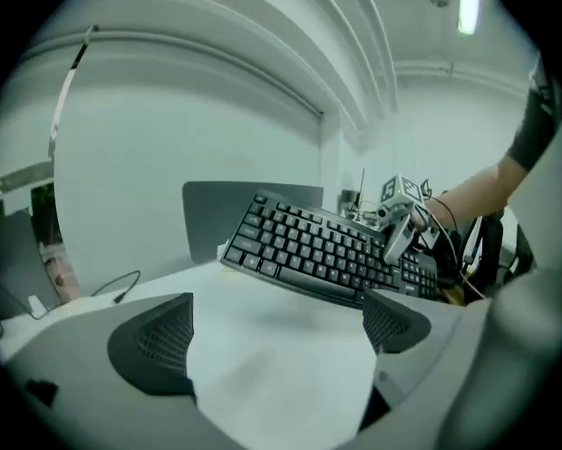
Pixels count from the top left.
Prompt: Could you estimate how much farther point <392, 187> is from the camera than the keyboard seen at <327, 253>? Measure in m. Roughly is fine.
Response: 0.06

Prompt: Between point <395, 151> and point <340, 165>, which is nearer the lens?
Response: point <340, 165>

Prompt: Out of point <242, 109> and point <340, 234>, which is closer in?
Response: point <340, 234>

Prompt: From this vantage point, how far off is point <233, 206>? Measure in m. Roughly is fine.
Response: 0.41

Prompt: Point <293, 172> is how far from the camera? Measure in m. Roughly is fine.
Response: 1.03

